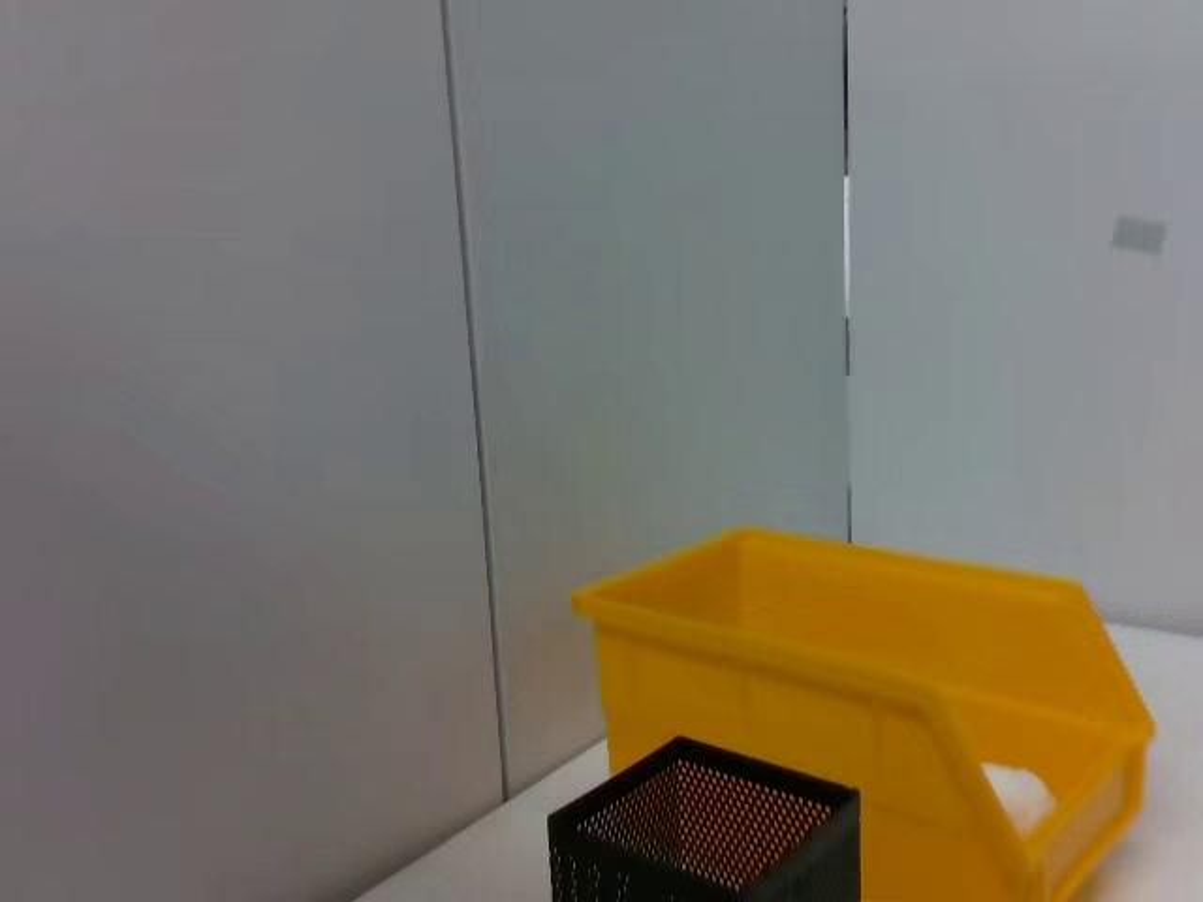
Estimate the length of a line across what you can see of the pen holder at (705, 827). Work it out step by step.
Real span ≈ 9.6 cm
Opposite edges: (547, 820), (858, 820)
Span in the image = 858 - 547 = 311 px
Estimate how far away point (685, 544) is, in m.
0.718
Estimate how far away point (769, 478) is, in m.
0.802
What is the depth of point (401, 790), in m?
0.541
